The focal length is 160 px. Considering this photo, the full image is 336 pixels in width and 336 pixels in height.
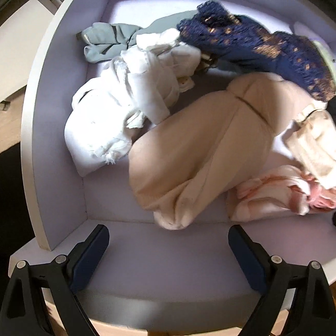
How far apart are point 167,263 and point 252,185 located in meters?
0.102

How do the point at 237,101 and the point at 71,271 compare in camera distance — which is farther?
the point at 237,101

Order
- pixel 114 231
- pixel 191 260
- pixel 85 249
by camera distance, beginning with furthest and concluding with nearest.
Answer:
pixel 114 231 → pixel 191 260 → pixel 85 249

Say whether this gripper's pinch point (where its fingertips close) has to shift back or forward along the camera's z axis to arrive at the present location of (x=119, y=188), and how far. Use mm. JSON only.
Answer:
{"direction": "forward", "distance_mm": 32}

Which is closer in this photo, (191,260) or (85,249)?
(85,249)

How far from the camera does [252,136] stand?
0.111 metres

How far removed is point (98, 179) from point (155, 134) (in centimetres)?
8.4

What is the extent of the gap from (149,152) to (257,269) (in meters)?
0.109

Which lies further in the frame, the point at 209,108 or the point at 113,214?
the point at 113,214

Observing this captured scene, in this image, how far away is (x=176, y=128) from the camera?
122mm

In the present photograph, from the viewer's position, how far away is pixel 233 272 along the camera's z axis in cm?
8.3

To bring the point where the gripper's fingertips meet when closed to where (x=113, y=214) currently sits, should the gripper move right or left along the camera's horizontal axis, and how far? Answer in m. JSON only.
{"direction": "left", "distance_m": 0.063}

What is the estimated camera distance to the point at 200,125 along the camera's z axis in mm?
117

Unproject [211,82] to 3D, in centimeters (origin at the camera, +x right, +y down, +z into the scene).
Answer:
(4.4, -9.0, 14.4)

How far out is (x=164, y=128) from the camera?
12.4cm

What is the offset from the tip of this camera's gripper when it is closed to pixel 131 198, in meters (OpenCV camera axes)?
(-0.039, -0.012, 0.033)

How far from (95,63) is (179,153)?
5.93 inches

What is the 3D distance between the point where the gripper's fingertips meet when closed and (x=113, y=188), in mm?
71

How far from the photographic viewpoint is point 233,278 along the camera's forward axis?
0.255ft

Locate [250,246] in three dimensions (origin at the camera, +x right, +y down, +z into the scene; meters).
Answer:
(0.048, 0.045, 0.075)

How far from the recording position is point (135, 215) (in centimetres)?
16.3

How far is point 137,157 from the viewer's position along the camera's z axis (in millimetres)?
128

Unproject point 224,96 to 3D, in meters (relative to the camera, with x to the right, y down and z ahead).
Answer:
(0.047, -0.060, 0.118)

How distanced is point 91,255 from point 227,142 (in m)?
0.122

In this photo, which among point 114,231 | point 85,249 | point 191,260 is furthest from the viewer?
point 114,231

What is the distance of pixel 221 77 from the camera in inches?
5.60
